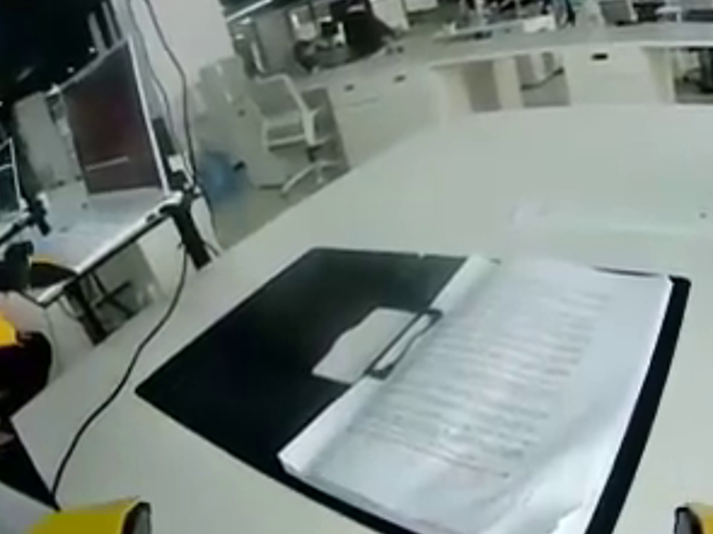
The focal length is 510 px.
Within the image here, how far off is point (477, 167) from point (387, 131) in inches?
86.84

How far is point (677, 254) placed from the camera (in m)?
0.434

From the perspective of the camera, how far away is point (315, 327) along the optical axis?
52.5 centimetres

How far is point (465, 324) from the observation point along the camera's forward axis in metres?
0.430

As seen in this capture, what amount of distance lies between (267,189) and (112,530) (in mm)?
3908

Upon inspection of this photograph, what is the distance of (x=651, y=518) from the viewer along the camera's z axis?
0.224 metres

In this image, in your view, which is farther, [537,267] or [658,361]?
[537,267]

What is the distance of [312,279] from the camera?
2.068 ft

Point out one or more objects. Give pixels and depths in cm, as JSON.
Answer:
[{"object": "open black folder", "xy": [274, 358], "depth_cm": 49.6}]

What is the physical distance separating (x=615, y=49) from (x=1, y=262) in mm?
2460

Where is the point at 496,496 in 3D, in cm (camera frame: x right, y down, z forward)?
(7.9, 13.1, 26.3)

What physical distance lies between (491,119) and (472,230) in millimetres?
616

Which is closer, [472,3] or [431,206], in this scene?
[431,206]

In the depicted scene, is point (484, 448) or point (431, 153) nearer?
point (484, 448)

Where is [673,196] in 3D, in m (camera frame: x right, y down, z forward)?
(0.391, -0.093, 0.545)

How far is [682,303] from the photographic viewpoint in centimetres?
37.2

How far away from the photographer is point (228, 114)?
152.81 inches

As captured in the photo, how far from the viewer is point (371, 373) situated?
41.7 centimetres
